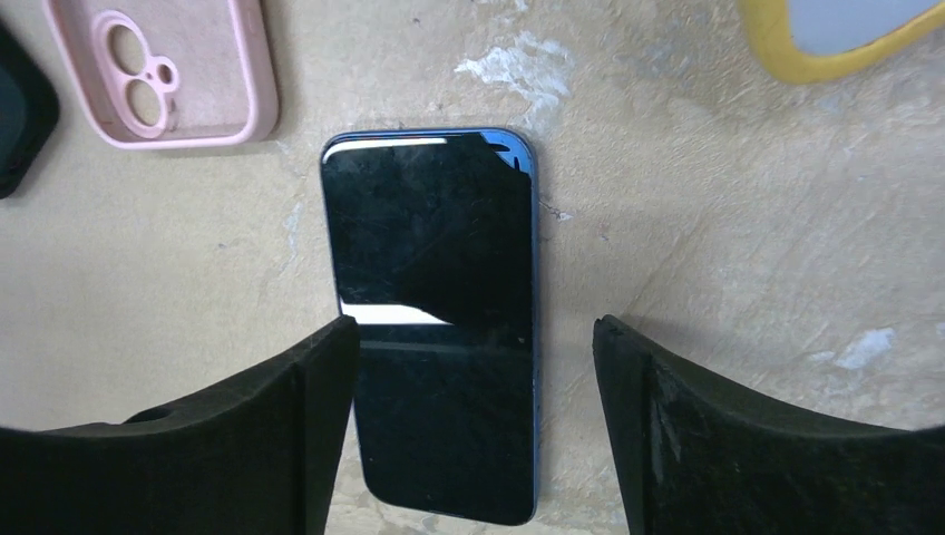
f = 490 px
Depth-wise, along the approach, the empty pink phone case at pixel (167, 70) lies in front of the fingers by 0.078 m.
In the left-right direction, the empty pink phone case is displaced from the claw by 0.108 m to the left.
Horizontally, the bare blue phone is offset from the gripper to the left.
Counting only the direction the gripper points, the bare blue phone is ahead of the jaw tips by 0.009 m.
